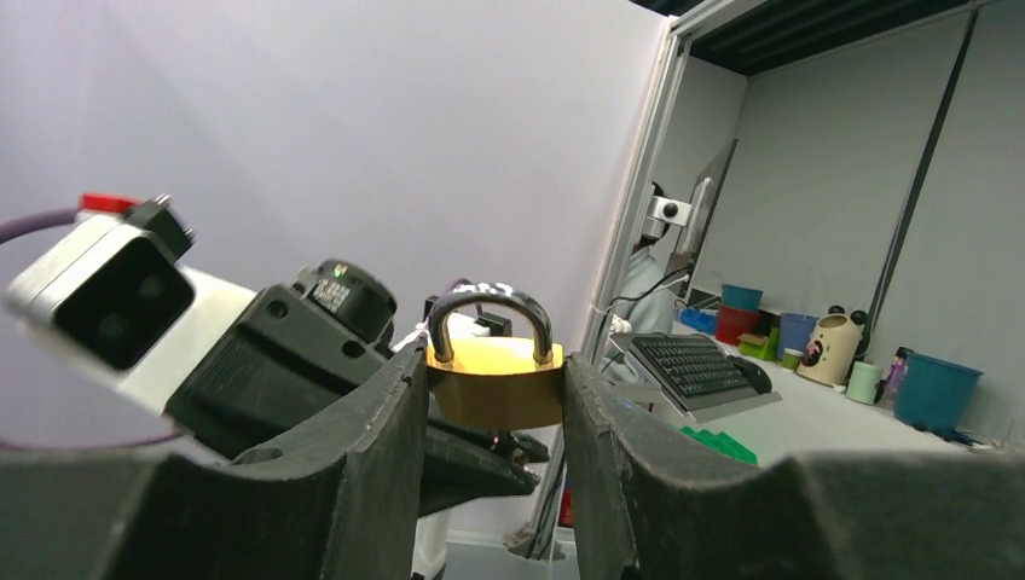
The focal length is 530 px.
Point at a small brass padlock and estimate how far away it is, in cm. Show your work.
Pixel: (492, 373)
Edges: (427, 357), (562, 357)
Apparent size = 562 - 427 = 135 px
Real size ~ 3.5 cm
Depth = focal length * real size / apparent size = 530 * 3.5 / 135 = 13.7 cm
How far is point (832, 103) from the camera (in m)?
3.014
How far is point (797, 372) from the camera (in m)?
2.685
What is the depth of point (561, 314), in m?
0.897
